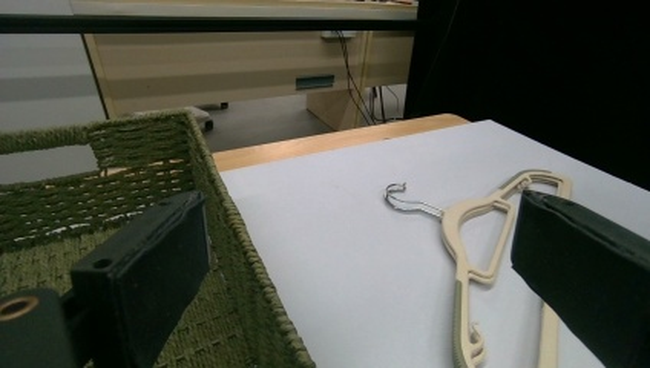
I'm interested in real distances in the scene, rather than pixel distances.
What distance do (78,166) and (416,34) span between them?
1.50m

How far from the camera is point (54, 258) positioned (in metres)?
0.31

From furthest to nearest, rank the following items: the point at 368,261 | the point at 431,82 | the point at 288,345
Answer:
the point at 431,82 > the point at 368,261 > the point at 288,345

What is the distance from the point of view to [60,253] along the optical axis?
314 mm

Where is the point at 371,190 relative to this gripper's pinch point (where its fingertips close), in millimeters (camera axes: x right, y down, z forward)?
(54, 2, 344)

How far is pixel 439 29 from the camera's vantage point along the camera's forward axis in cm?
140.2

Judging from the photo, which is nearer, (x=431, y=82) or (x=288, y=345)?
(x=288, y=345)

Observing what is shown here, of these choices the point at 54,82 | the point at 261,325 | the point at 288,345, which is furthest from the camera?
the point at 54,82

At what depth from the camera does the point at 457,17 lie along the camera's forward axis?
4.366 feet

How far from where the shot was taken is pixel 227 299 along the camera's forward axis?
289mm

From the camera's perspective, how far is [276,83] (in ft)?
5.07

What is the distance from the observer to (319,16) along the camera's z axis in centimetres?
131.0

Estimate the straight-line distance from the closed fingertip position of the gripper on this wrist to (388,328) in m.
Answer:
0.21

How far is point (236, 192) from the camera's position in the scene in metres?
0.43

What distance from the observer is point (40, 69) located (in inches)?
41.99

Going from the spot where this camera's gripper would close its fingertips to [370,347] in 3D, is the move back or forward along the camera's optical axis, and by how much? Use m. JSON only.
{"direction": "forward", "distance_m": 0.154}

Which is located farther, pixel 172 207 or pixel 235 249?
pixel 235 249

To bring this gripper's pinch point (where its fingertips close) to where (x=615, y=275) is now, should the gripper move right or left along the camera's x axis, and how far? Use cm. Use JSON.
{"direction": "right", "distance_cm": 4.8}

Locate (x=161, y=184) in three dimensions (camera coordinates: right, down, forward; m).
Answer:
(-0.179, 0.001, 0.362)

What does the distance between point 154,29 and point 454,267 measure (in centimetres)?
105.6

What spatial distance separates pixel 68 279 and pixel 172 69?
1213mm

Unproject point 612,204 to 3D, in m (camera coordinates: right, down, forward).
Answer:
(0.408, 0.029, 0.468)

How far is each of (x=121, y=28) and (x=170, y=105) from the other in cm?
44.5

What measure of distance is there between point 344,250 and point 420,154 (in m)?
0.27

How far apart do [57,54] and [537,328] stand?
1422mm

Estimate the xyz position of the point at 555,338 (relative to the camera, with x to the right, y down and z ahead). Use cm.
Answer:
(19.6, 13.1, 28.0)

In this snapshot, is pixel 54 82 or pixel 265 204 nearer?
pixel 265 204
